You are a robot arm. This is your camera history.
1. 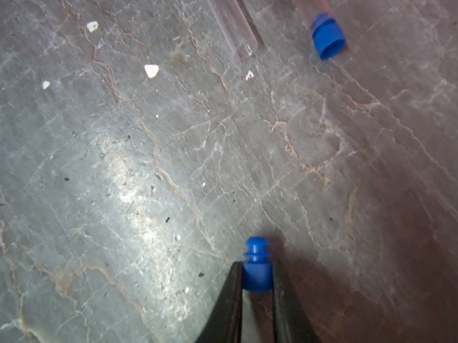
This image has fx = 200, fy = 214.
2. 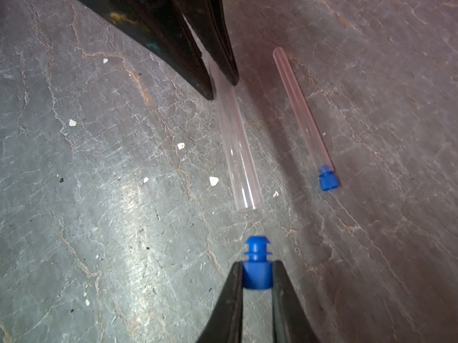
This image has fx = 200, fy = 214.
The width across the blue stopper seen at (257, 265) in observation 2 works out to 0.012 m.
